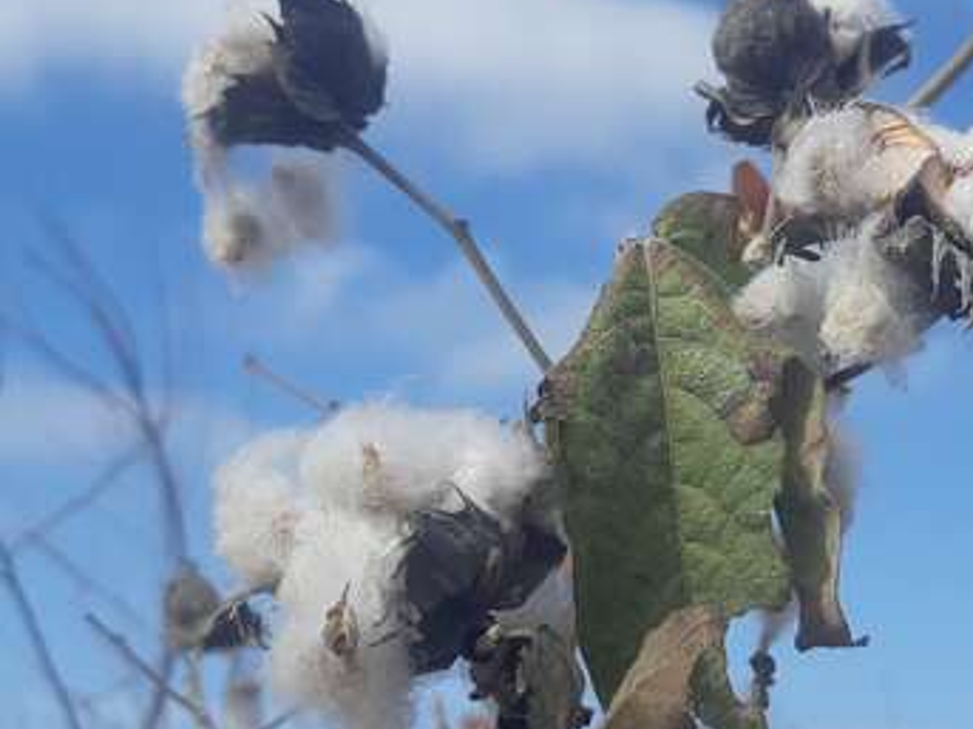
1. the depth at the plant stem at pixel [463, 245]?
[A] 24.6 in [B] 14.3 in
[A]
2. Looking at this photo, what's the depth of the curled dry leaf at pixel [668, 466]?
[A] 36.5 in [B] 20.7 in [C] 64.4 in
[B]
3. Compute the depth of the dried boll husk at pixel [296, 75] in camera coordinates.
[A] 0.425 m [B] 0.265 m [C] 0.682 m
[C]
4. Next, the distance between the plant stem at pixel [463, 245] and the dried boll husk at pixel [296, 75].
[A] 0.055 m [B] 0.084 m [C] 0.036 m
[B]
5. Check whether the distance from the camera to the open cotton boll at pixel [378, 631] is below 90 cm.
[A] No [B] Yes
[B]
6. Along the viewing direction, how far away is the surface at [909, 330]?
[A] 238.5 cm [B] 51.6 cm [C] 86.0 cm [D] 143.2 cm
[B]
